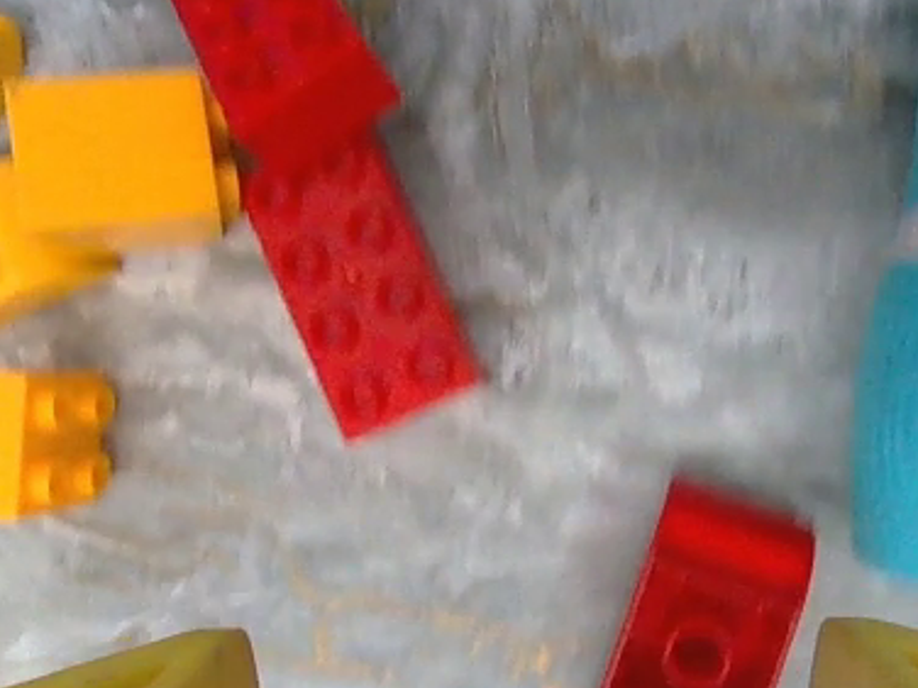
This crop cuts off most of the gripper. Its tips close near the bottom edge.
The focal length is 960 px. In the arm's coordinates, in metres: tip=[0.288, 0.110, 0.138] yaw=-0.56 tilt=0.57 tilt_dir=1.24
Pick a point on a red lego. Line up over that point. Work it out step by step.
Red lego: at (699, 642)
Going straight down, the gripper lands at: (611, 531)
Error right in the picture ≈ 0.018 m
Error up in the picture ≈ -0.019 m
Picture right, in the arm's axes = (cos(yaw), sin(yaw)) = (cos(-0.56), sin(-0.56)) = (0.847, -0.531)
Picture up, in the arm's axes = (-sin(yaw), cos(yaw)) = (0.531, 0.847)
Move = error right * picture right + error up * picture up = 0.018 * (0.847, -0.531) + (-0.019) * (0.531, 0.847) = (0.005, -0.026) m
New position = tip + move = (0.288, 0.110) + (0.005, -0.026) = (0.293, 0.084) m
Distance to move = sqrt(0.005^2 + (-0.026)^2) = 0.026 m
Lined up before the move (within 0.02 m)? 0.026 >= 0.02, so no
